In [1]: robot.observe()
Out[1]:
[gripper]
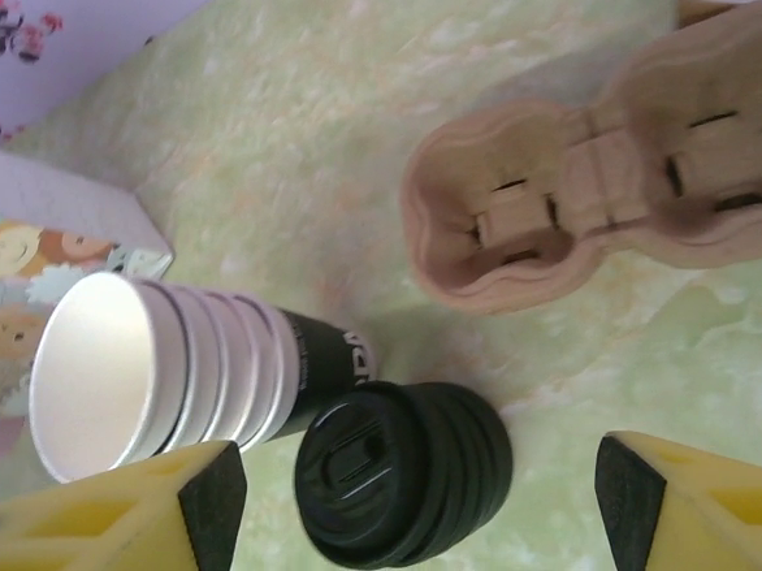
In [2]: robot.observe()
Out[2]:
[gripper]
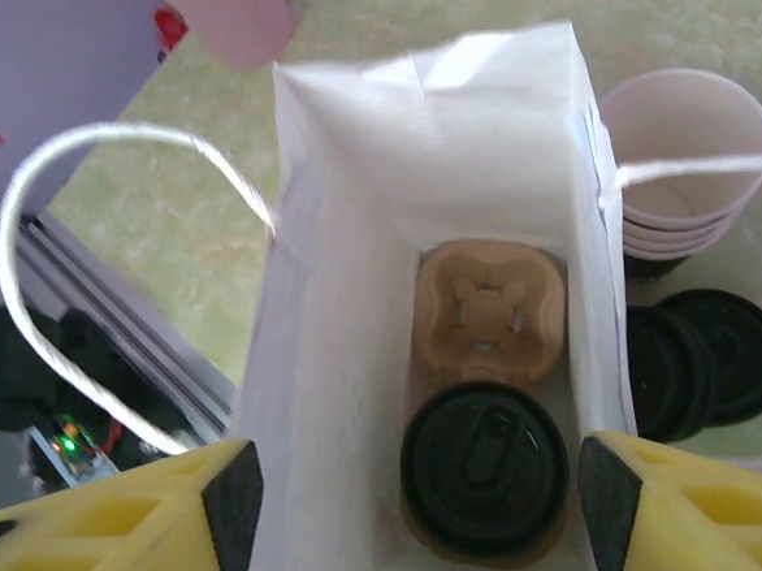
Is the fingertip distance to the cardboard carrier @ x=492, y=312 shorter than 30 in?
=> Yes
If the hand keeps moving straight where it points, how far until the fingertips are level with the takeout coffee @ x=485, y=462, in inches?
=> 4.7 in
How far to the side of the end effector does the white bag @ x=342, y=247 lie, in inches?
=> Left by 1.4 in
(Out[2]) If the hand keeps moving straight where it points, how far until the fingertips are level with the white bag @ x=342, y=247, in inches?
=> 6.6 in
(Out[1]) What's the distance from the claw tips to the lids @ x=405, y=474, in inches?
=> 5.7 in
